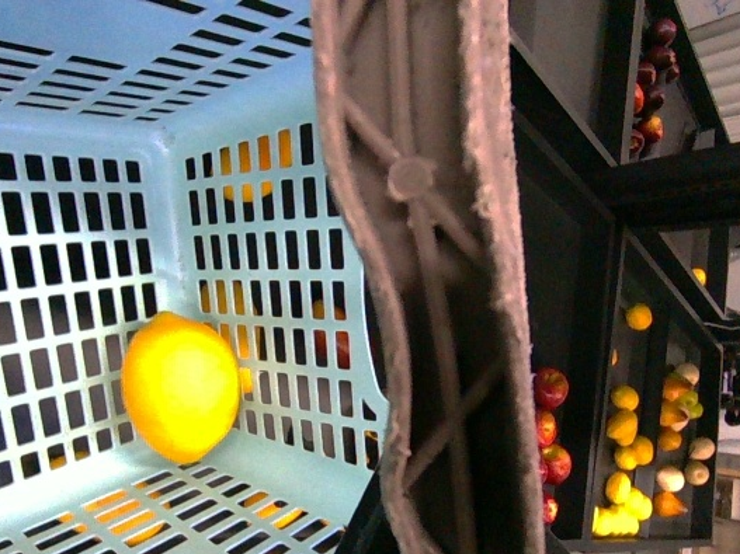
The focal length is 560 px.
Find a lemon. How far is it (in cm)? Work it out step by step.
Pixel: (180, 389)
Edges: (131, 336), (228, 432)
Size in pixels = sqrt((228 - 131)^2 + (432 - 336)^2) = 136 px
True size ≈ 7.7 cm
Distance = focal length * true size / size in pixels = 560 * 7.7 / 136 = 31.7 cm
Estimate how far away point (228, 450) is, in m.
0.344
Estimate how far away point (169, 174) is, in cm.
32.5
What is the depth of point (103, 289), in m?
0.315
